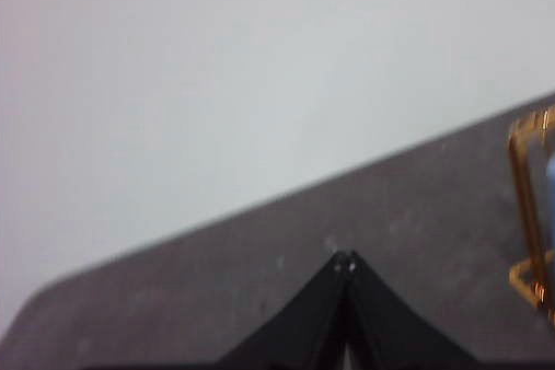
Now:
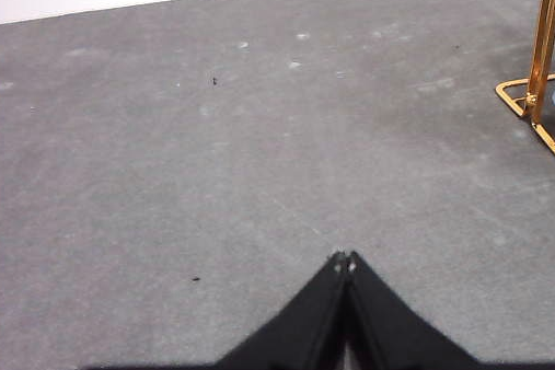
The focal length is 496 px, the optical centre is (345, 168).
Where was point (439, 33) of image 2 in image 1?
[447, 218]
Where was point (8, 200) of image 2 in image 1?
out of view
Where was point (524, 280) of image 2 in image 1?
out of view
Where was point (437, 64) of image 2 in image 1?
[453, 254]
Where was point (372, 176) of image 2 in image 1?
out of view
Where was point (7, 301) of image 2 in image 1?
out of view
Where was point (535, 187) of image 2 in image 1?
out of view
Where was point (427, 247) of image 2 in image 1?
out of view
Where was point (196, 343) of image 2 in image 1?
out of view
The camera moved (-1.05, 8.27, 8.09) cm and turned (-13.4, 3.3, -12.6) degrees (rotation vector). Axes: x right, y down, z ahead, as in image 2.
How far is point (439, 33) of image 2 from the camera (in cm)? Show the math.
In image 1: (447, 218)
Lens distortion: small
With the camera's turn undone = (447, 218) rotated by (13.4, -3.3, 12.6) degrees = (417, 120)
Shift in y = 120 - 33 = 87 px
Pixels from centre = 120 - 168 = -48 px
Depth = (focal length * move down - pixels from centre * move ahead) / shift = (496 * 8.27 - (-48) * 8.09) / 87 = (4101.92 - (-388.32)) / 87 = 4490.24 / 87 = 51.6 cm
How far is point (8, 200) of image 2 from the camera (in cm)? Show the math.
In image 1: out of view, so can't triangulate
Estimated depth ≈ 34.2 cm
